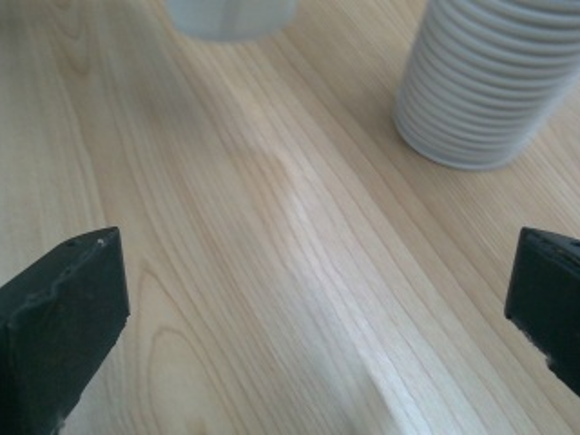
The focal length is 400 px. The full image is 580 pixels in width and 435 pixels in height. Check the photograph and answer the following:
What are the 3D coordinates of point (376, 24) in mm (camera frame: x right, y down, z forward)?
(60, -134, 274)

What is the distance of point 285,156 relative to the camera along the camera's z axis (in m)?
0.21

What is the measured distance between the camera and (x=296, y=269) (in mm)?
174

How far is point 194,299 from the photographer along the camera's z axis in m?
0.17

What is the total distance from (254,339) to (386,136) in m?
0.13

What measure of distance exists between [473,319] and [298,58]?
0.596ft

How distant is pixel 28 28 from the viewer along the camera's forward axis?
262 mm

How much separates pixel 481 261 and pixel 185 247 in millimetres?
133

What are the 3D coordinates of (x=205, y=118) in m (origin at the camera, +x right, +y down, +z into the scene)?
(-0.048, -0.056, 0.221)

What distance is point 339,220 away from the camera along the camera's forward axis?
18.8cm

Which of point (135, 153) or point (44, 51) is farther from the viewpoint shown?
point (44, 51)

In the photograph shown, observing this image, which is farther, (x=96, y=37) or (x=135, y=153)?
(x=96, y=37)

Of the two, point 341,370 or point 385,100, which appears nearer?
point 341,370

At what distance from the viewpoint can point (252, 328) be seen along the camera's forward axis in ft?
0.52

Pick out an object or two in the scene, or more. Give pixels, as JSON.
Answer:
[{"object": "held cup", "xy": [227, 17]}]

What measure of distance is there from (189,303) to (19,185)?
11.1 centimetres

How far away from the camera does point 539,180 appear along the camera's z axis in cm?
20.5

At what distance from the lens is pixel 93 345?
0.07 meters
